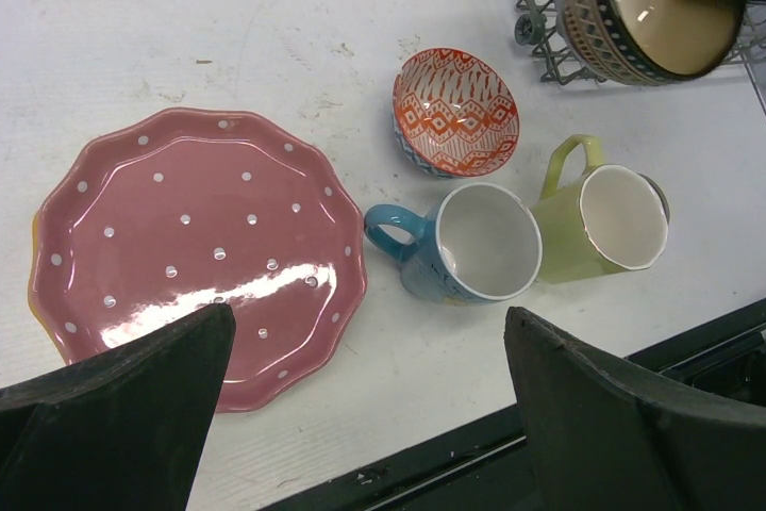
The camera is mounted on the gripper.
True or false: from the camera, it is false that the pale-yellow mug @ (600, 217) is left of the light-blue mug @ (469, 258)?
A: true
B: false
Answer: A: true
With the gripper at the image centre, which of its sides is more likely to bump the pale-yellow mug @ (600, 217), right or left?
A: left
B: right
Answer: B: right
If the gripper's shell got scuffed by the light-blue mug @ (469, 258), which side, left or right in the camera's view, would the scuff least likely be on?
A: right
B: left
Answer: B: left
